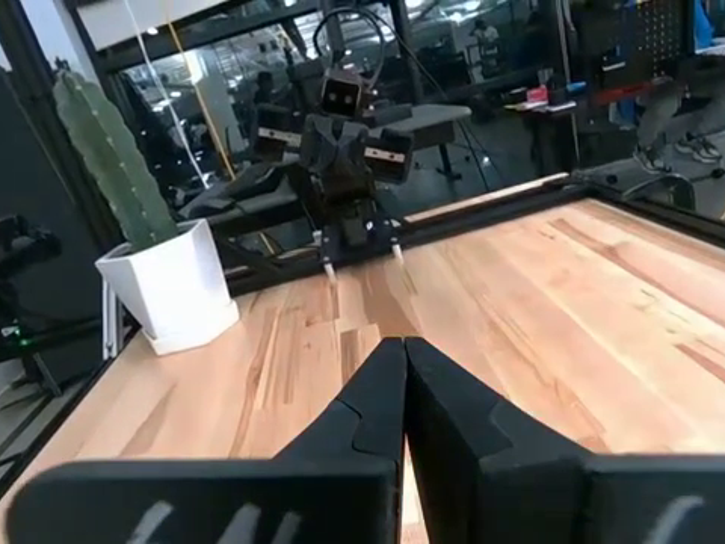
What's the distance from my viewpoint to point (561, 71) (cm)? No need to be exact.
Approximately 266 cm
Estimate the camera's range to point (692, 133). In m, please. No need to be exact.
Approximately 3.09 m
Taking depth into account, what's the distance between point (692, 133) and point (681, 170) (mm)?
Approximately 231 mm
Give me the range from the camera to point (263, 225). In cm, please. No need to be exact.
Approximately 112 cm
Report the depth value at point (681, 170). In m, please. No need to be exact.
Approximately 3.14 m
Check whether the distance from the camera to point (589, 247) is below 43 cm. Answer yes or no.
No
